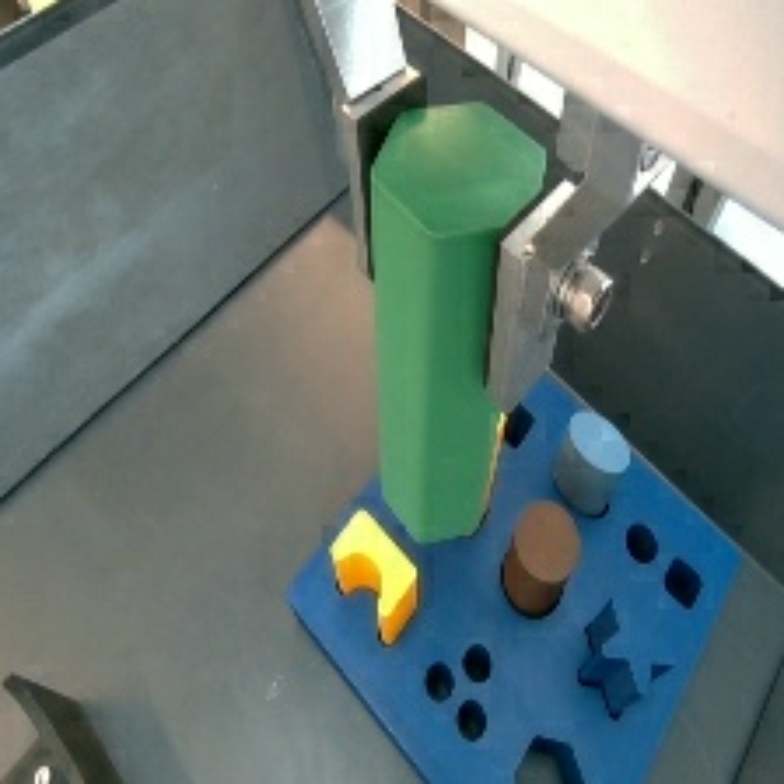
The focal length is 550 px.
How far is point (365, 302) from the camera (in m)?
0.53
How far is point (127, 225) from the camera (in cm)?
47.8
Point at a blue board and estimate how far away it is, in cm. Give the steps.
Position in the image: (470, 740)
Endpoints: (407, 754), (671, 490)
Size in the image = √((671 - 407)² + (754 - 490)²) = 373 px
Physical size ≈ 23.6 cm
Distance = focal length × physical size / size in the image = 550 × 23.6 / 373 = 34.8 cm
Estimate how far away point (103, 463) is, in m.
0.46
